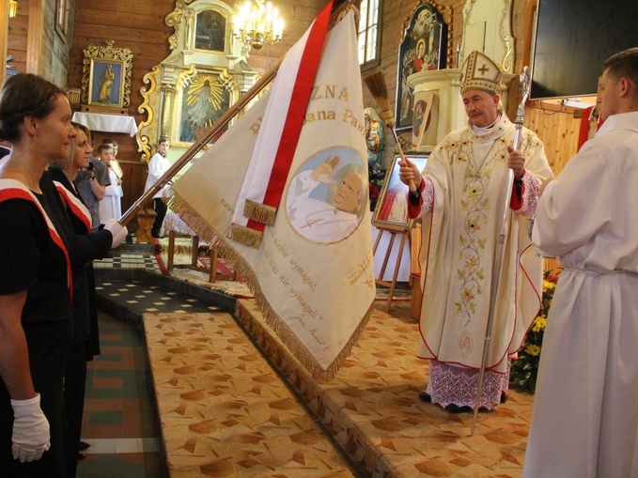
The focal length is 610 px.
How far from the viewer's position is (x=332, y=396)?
3.24m

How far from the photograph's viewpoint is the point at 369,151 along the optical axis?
10.00m

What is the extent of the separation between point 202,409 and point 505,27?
507 cm

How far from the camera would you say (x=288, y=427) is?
3.15 metres

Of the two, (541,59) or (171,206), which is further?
(541,59)

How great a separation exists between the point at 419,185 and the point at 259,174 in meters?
0.91

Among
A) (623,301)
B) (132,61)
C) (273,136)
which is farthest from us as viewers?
(132,61)

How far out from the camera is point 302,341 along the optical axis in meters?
2.67

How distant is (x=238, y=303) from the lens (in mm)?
5670

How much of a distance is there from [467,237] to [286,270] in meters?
1.09

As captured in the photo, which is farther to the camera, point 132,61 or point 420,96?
point 132,61

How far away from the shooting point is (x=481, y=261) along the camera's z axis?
3164 mm

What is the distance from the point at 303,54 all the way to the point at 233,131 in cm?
49

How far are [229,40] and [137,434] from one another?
10.4 m

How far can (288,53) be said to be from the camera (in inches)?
109

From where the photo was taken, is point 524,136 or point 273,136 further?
point 524,136

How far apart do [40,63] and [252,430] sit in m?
6.66

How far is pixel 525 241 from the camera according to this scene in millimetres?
3196

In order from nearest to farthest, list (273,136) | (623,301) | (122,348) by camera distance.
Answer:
1. (623,301)
2. (273,136)
3. (122,348)

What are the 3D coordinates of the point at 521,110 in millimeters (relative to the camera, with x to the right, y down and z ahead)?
(879, -558, 2665)

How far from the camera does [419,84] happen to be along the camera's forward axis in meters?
7.07

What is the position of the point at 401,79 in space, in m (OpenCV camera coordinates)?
(1.27, -2.46, 9.44)

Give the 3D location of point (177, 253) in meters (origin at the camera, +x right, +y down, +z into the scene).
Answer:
(-2.16, 0.21, 9.24)
